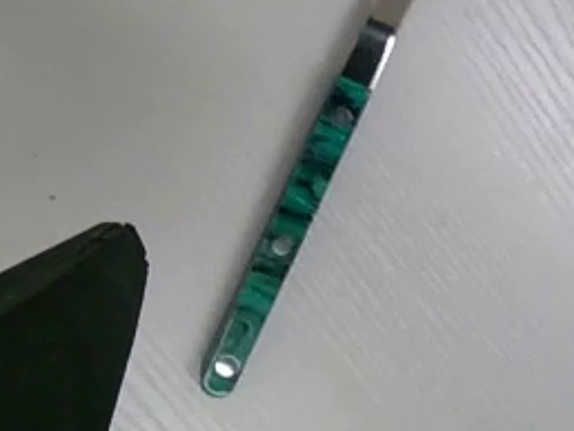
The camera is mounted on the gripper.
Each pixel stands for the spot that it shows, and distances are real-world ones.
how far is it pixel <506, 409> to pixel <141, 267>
8.1 in.
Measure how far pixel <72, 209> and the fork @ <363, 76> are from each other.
4.0 in.
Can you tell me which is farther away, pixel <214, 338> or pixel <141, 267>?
Pixel <214, 338>.
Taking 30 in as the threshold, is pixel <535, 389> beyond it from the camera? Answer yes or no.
No.
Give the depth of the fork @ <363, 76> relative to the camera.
10.9 in.
